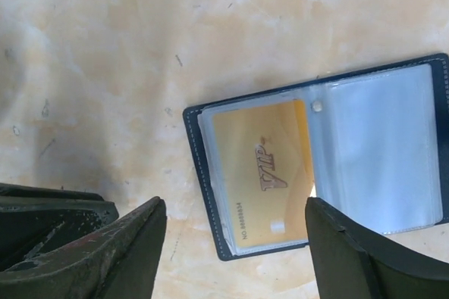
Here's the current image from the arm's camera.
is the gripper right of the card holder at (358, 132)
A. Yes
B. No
B
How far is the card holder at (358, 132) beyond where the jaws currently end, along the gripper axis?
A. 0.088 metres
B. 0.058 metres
B
